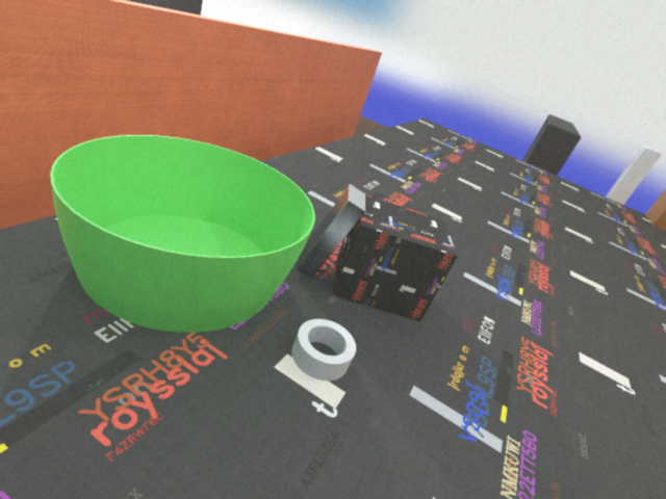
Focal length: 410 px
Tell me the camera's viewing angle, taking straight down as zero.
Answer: 61 deg
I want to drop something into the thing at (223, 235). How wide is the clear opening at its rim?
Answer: 19.5 centimetres
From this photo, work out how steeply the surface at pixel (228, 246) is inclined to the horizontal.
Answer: 0 deg
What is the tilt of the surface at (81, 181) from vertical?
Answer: 9 deg
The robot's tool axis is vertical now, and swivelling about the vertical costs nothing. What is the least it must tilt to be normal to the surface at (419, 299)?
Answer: 90 deg
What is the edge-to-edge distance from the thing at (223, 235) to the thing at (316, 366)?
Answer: 3.6 centimetres
